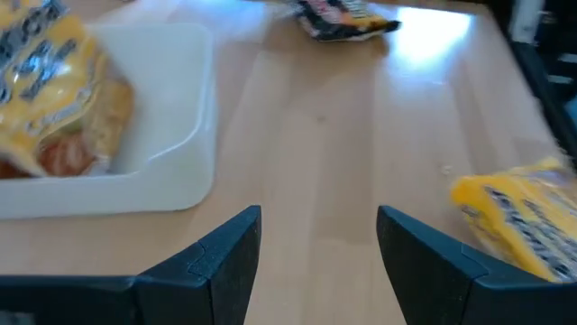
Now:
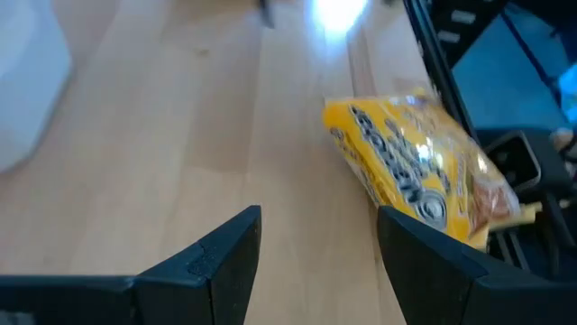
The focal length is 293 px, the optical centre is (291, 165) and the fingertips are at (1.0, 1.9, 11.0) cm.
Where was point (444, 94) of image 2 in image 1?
[572, 153]
